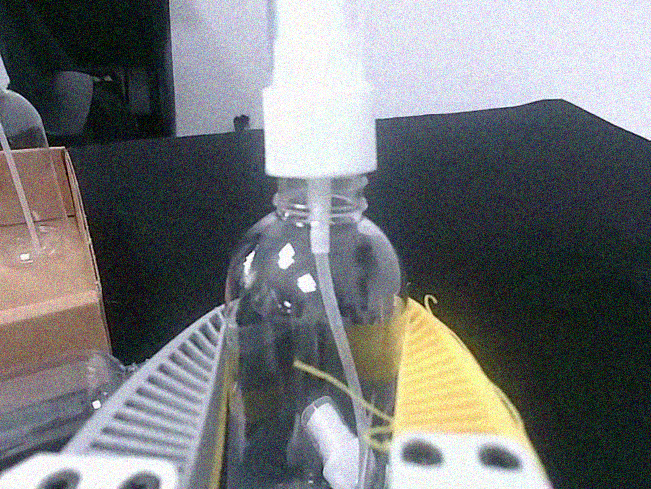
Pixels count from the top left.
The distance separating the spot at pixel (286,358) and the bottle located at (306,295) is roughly 0.6 inches.
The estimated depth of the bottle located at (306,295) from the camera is 3.7 inches.
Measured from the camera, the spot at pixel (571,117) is 26.3 inches away.
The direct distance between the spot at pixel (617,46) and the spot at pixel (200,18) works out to 56.6 inches.
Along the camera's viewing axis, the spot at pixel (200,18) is 66.6 inches out.
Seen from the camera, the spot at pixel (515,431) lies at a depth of 3.3 inches.
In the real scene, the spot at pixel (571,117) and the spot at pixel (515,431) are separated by 27.7 inches, point to point.
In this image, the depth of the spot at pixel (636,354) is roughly 11.4 inches.
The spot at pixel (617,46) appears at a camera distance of 25.4 inches.
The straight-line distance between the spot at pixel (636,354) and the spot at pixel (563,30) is 23.4 inches.
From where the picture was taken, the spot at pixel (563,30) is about 27.7 inches away.
